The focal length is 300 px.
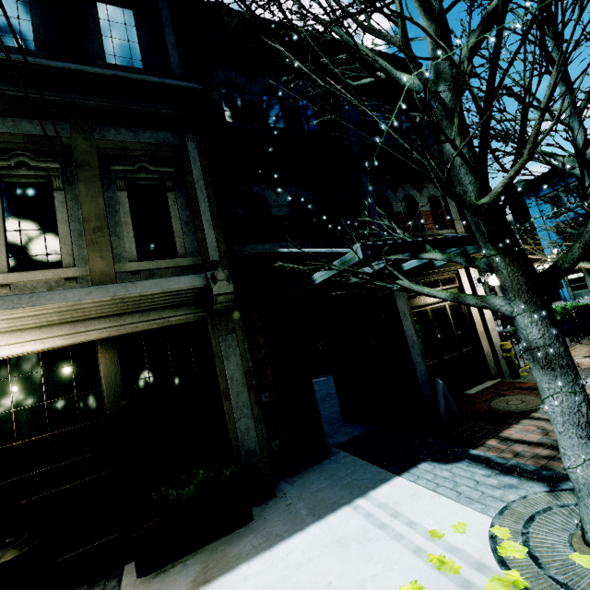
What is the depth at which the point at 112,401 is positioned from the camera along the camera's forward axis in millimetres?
4188

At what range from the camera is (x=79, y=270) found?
4383 mm

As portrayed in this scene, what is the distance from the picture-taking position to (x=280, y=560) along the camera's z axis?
331 cm

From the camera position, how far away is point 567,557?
2525mm

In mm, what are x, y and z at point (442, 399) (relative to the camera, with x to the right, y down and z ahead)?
(3066, 2168, 6113)

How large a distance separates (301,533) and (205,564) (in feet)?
3.93

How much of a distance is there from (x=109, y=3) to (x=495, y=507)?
10.1m

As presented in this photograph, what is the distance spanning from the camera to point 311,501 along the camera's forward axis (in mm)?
4309

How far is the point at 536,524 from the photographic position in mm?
2941

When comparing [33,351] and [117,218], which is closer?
[33,351]

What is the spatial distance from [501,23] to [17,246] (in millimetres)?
5935

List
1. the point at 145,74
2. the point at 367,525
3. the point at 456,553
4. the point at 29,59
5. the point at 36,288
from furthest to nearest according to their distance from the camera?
the point at 145,74, the point at 29,59, the point at 36,288, the point at 367,525, the point at 456,553

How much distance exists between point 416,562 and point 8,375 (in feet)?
17.2

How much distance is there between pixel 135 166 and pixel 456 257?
5.14 metres

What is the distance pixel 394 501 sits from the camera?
12.7ft

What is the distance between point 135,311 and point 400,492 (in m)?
4.56

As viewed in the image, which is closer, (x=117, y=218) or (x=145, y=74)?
(x=117, y=218)

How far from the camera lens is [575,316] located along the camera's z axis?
10.6 metres

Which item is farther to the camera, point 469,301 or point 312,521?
point 312,521

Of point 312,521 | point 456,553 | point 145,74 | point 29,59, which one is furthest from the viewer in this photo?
point 145,74

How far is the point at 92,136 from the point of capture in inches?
188

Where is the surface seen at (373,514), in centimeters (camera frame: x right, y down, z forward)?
(99, 276, 370)

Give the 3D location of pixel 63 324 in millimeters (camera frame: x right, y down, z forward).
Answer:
(-3156, 395, 4016)
